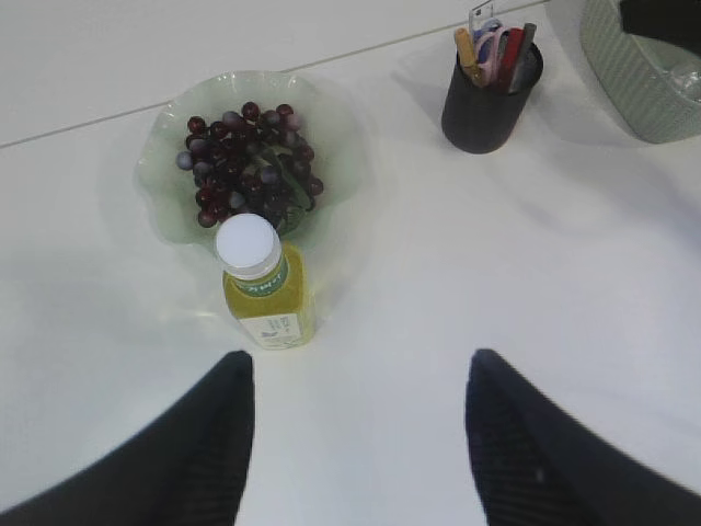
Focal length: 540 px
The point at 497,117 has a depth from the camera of 54.0 cm.
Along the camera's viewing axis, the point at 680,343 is 51.8 cm out.
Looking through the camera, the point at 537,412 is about 9.0 cm away.
